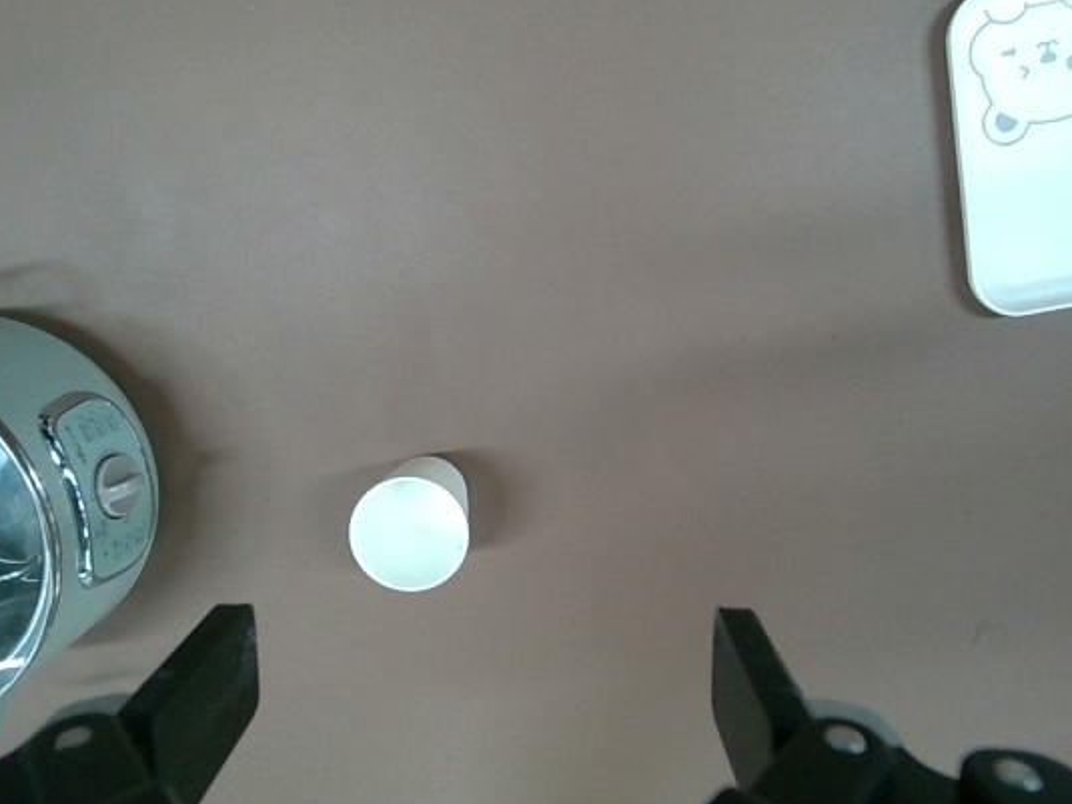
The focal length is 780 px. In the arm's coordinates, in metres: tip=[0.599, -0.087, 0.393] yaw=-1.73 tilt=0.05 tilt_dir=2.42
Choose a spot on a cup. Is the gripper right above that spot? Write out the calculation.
Cup: pixel (411, 532)
Where the gripper would land: (533, 371)
Offset right in the picture ≈ -0.073 m
Offset up in the picture ≈ -0.081 m
Picture right, in the arm's axes = (cos(yaw), sin(yaw)) = (cos(-1.73), sin(-1.73)) = (-0.159, -0.987)
Picture up, in the arm's axes = (-sin(yaw), cos(yaw)) = (0.987, -0.159)
Move = offset right · picture right + offset up · picture up = -0.073 · (-0.159, -0.987) + (-0.081) · (0.987, -0.159) = (-0.068, 0.085) m
New position = tip + move = (0.599, -0.087) + (-0.068, 0.085) = (0.531, -0.002) m
Distance to move = √((-0.068)² + 0.085²) = 0.109 m
Lined up (within 0.02 m)? 0.109 ≥ 0.02, so no
